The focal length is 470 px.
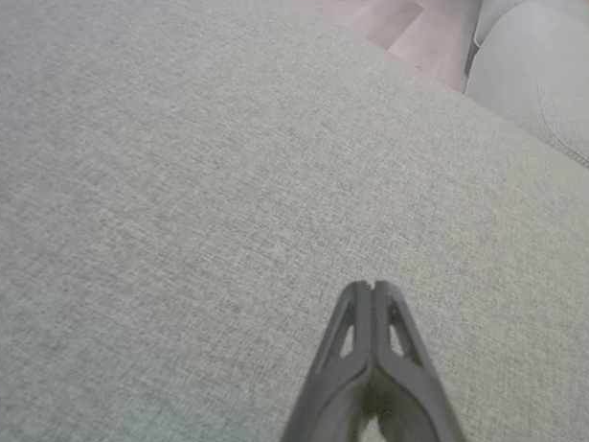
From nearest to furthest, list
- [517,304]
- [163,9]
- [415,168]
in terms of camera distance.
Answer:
[517,304] → [415,168] → [163,9]

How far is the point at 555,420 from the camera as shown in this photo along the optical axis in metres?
0.163

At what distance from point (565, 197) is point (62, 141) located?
291 millimetres

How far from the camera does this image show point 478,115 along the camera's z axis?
0.364 m

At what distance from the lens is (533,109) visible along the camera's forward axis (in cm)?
63.6

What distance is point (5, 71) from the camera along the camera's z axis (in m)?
0.210

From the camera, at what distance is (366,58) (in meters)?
0.359

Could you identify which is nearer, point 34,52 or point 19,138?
point 19,138

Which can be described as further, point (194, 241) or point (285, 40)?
point (285, 40)

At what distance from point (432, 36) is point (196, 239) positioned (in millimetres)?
1947

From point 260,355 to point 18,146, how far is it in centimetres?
11.5

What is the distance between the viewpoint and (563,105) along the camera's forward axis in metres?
0.627

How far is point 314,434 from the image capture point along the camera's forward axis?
0.213 ft

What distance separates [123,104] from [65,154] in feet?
0.135

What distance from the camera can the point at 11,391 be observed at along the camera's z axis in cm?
12.8

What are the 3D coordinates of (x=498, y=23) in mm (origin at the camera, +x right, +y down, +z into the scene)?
(613, -599, 1378)

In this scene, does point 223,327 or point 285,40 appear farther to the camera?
point 285,40

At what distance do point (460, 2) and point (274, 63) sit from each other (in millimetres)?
2716

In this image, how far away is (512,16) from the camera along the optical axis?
1288 millimetres

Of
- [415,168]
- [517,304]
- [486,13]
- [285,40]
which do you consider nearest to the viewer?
[517,304]

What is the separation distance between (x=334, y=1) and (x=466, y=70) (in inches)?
21.31

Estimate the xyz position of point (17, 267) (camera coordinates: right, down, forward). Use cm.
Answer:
(-8.2, 1.4, 15.1)

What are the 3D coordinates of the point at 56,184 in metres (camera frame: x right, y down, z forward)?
(-0.081, -0.012, 0.175)
